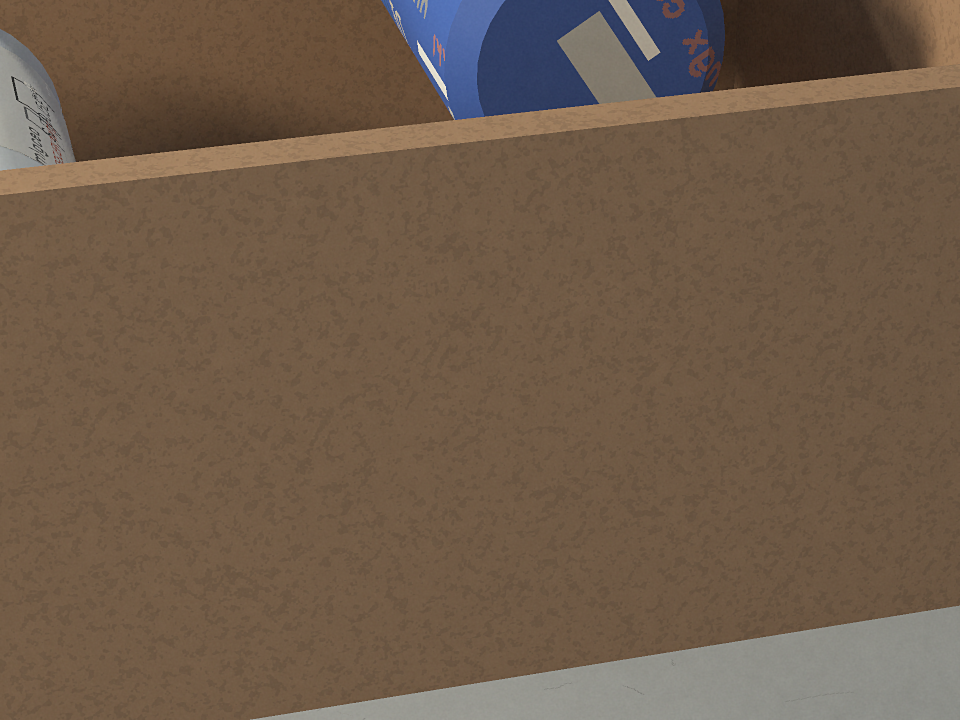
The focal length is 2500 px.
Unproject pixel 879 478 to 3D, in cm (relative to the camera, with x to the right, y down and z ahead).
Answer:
(8.2, 2.4, 51.3)

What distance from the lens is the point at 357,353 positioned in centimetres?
46.9

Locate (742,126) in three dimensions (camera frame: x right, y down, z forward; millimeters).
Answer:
(49, -44, 468)

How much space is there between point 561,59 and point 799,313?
0.332 ft

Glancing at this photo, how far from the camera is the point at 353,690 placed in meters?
0.505

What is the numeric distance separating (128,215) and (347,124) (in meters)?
0.281

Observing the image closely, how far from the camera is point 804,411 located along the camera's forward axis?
0.501 metres

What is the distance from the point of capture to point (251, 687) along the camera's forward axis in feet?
1.634

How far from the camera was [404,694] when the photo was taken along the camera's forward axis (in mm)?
508

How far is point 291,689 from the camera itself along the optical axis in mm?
501

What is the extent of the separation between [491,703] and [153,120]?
260 millimetres

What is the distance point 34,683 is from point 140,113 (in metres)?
0.256

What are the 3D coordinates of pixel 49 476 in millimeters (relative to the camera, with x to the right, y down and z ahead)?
(-80, 22, 465)

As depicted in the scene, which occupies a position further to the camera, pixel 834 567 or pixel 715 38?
pixel 715 38

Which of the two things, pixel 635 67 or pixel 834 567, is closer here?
pixel 834 567

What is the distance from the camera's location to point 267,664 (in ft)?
1.629

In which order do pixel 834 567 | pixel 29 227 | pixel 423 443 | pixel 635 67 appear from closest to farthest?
pixel 29 227 < pixel 423 443 < pixel 834 567 < pixel 635 67

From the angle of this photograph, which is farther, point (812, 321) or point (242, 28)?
point (242, 28)

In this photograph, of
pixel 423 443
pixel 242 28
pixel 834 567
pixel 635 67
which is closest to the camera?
pixel 423 443

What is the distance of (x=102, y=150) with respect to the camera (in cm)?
70.6

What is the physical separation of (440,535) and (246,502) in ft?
0.132

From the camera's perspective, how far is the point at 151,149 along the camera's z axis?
0.709m
